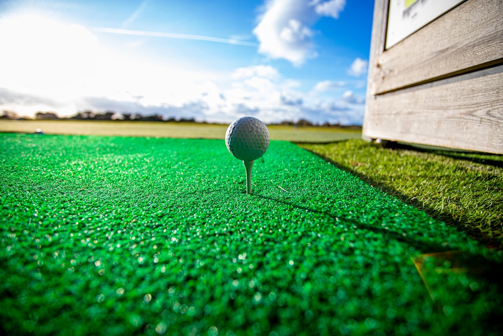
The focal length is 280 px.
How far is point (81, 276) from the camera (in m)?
0.159
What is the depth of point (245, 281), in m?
0.158
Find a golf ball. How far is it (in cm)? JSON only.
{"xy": [247, 138], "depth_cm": 26.1}
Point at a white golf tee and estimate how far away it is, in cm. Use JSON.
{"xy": [248, 175], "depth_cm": 27.2}
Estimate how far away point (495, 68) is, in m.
0.313
